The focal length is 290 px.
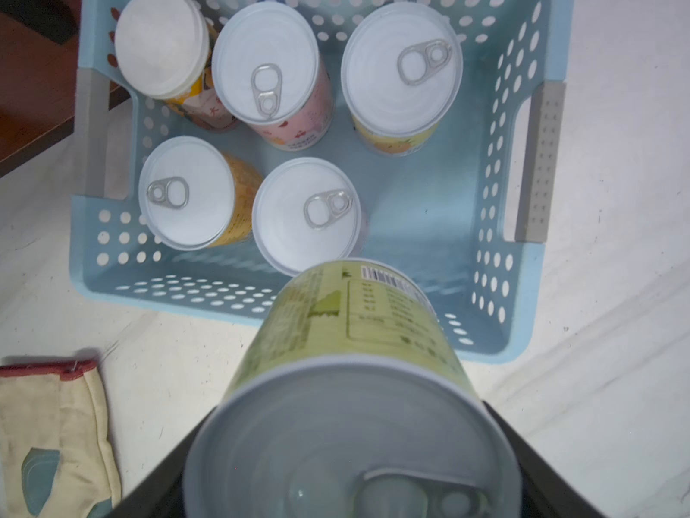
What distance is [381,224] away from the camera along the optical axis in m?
0.248

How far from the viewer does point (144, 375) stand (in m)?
0.295

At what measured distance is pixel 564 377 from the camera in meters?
0.235

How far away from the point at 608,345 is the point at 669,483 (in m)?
0.109

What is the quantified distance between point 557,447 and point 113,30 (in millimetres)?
449

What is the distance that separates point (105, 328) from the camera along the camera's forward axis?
300mm

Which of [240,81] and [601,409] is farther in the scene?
[601,409]

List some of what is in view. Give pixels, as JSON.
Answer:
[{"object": "green-labelled tin", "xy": [355, 341]}]

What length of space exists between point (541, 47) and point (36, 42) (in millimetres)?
434

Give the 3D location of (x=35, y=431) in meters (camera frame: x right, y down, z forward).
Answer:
(-0.320, 0.166, 0.305)

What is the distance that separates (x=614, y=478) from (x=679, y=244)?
178 mm

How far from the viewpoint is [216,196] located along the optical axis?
0.680ft

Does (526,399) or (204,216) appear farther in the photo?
(526,399)

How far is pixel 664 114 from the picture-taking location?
8.46 inches

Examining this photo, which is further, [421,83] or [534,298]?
[421,83]

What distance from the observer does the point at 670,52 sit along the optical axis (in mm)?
212

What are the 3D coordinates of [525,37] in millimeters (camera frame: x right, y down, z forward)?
(110, -126, 174)

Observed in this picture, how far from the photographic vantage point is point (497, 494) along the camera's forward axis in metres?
0.064
